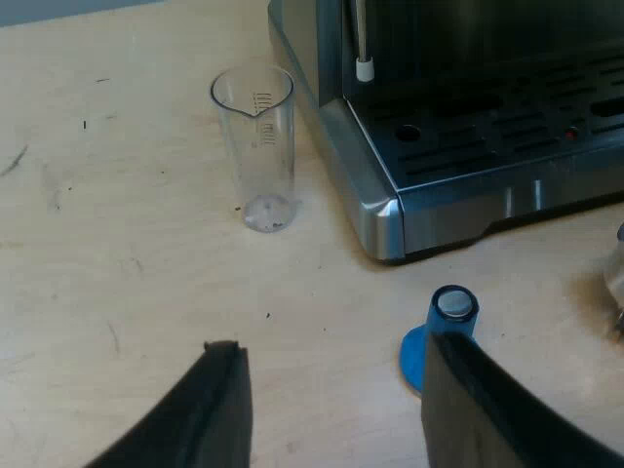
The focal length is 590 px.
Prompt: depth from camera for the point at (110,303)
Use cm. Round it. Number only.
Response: 40

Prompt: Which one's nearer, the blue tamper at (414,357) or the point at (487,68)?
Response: blue tamper at (414,357)

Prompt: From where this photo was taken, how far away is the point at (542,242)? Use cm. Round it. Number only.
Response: 43

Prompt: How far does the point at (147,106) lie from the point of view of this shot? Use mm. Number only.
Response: 546

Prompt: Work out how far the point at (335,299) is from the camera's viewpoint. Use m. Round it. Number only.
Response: 0.40

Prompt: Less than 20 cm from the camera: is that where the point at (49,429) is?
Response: Nope

